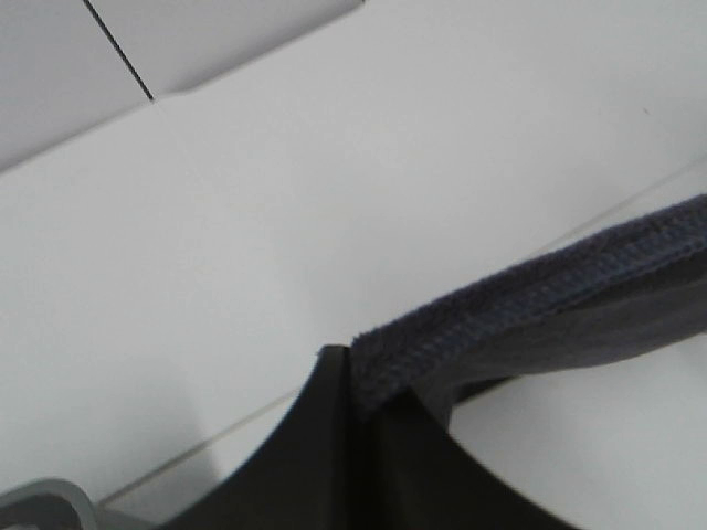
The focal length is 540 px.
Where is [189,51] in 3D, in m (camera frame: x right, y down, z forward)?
(-0.230, -0.269, 0.779)

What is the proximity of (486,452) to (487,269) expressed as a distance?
0.615 feet

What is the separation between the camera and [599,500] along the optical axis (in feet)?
1.498

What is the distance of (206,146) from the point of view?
2.548 feet

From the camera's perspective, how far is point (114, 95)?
30.76 inches

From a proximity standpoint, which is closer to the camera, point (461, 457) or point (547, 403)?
point (461, 457)

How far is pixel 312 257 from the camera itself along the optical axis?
647 mm

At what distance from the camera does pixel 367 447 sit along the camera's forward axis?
94mm

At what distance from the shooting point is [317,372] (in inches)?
4.01

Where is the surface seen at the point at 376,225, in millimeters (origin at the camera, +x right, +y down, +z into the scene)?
(30, -18, 653)

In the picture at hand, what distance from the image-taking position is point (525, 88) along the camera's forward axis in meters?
0.716

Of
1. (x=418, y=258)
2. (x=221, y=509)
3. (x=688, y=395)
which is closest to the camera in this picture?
(x=221, y=509)

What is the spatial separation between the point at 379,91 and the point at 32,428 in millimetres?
594

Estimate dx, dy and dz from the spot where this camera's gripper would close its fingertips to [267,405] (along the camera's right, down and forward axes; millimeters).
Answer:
(-86, 138, 440)

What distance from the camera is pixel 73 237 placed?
737 mm

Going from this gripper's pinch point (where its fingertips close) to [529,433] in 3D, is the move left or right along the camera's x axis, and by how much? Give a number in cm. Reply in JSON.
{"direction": "right", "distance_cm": 16.1}

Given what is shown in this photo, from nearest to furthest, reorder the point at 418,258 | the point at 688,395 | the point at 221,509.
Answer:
the point at 221,509, the point at 688,395, the point at 418,258

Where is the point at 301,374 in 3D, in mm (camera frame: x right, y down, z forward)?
(-53, 140, 570)

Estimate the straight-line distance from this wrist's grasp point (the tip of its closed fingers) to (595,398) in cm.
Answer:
45.3

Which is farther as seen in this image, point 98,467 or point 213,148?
point 213,148

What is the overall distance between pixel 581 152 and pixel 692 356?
25.5 cm

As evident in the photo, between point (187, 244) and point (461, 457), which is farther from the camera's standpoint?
point (187, 244)

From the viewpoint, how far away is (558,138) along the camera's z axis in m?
0.663

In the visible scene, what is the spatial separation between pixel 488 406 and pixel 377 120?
401 mm

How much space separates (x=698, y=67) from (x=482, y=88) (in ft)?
0.846

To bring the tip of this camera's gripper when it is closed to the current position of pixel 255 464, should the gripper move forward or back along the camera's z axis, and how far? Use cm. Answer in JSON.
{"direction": "back", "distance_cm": 4.7}

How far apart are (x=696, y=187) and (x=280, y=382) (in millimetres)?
489
